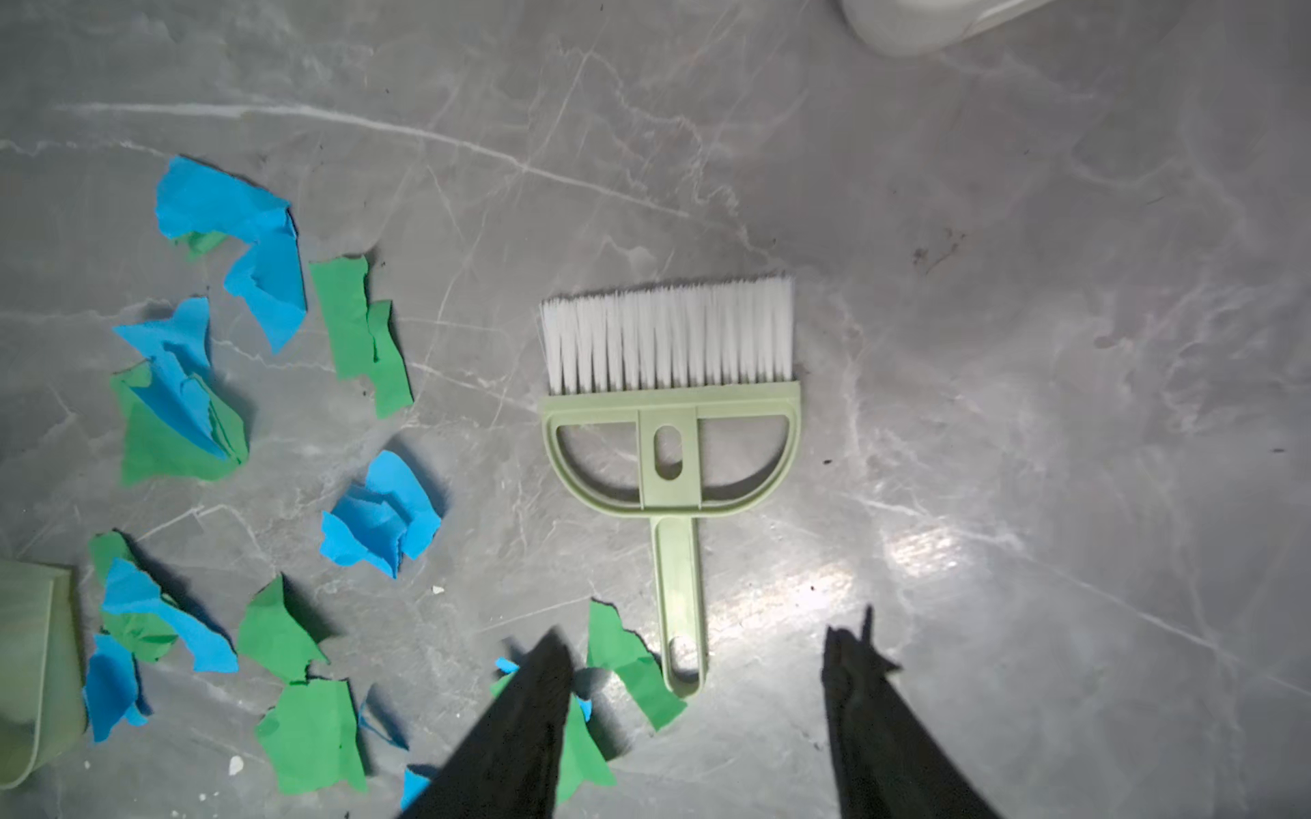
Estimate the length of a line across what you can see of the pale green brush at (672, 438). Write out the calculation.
Physical size ≈ 16.5 cm
Endpoints: (661, 288), (691, 694)
Size in pixels = sqrt((691 - 661)^2 + (694 - 288)^2) = 407 px
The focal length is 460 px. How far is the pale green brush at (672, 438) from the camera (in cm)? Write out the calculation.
Distance = focal length * physical size / size in pixels = 460 * 16.5 / 407 = 18.6 cm
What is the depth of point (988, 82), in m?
0.161
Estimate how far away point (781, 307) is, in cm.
18.0
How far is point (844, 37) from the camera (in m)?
0.168
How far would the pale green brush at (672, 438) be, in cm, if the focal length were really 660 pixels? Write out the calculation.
Distance = focal length * physical size / size in pixels = 660 * 16.5 / 407 = 26.8 cm
